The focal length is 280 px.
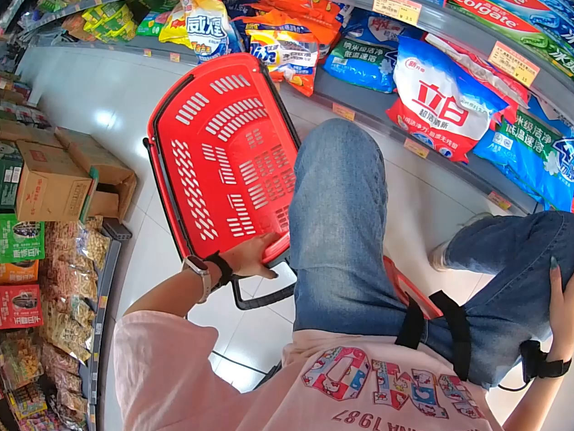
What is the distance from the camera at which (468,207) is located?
65.5cm

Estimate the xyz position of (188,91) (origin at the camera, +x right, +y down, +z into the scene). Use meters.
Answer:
(-0.238, -0.295, 0.592)

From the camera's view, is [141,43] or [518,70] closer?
[518,70]

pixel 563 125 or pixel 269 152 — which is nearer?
pixel 563 125

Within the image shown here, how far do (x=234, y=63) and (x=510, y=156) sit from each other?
0.635 meters

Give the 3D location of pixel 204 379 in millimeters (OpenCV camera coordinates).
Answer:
(-96, 177, 261)

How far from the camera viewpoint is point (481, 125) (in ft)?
1.425

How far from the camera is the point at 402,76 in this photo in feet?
1.658

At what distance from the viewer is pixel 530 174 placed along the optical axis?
43.5 cm

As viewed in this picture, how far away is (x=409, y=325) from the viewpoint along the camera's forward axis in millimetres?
344

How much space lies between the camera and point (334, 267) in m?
0.363

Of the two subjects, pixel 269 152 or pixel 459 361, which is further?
pixel 269 152

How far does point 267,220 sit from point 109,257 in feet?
2.174

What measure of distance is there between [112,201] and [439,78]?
3.918 ft

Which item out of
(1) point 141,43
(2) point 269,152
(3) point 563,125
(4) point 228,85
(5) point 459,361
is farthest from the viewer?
(1) point 141,43

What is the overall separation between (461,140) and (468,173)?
0.410 feet

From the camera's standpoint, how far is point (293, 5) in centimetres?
57.2

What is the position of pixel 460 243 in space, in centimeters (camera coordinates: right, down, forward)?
(40.5, 5.8, 56.5)

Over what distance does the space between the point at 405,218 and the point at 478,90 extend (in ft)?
1.411

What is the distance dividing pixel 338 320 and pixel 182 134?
566 mm

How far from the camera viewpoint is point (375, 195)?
14.90 inches

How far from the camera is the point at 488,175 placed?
1.810ft

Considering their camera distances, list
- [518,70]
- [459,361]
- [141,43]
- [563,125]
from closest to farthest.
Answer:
[518,70] → [459,361] → [563,125] → [141,43]
